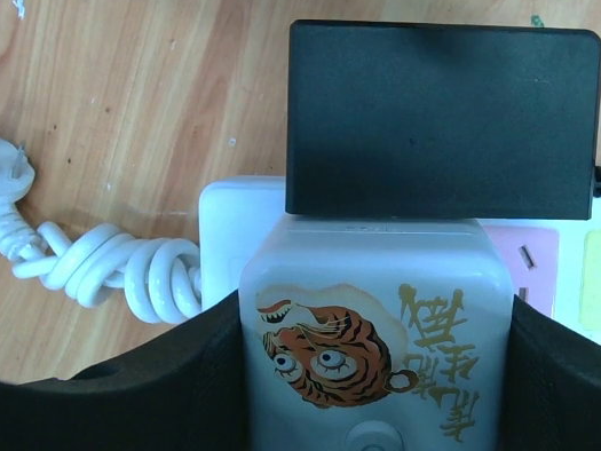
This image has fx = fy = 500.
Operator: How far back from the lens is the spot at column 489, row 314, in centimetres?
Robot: It's about 9.2cm away.
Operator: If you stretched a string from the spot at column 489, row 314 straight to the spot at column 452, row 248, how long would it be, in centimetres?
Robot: It's about 1.5cm.
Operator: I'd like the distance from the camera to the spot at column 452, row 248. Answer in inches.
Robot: 3.7in from the camera.
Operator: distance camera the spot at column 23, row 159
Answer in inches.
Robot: 8.8in.
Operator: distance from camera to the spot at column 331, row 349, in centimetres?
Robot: That's 10.0cm.
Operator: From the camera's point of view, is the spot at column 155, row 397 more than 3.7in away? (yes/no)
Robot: No
